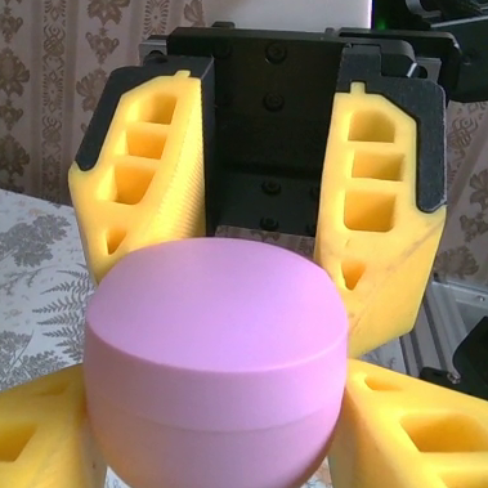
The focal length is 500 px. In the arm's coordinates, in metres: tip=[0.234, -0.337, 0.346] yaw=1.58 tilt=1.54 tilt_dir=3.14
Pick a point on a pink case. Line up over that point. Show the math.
Pink case: at (215, 367)
Spot straight below the gripper: (216, 383)
Offset right in the picture ≈ -0.004 m
Offset up in the picture ≈ -0.023 m (as if seen from straight overhead; perspective puts the point's pixel above the landing spot)
Picture right, in the arm's axes = (cos(yaw), sin(yaw)) = (cos(1.58), sin(1.58)) = (-0.009, 1.000)
Picture up, in the arm's axes = (-sin(yaw), cos(yaw)) = (-1.000, -0.009)
Move = offset right × picture right + offset up × picture up = -0.004 × (-0.009, 1.000) + (-0.023) × (-1.000, -0.009) = (0.023, -0.004) m
Target = tip + move = (0.234, -0.337) + (0.023, -0.004) = (0.257, -0.341) m
Distance to move = √(0.023² + (-0.004)²) = 0.023 m
Lined up before the move (within 0.02 m)? 0.023 ≥ 0.02, so no
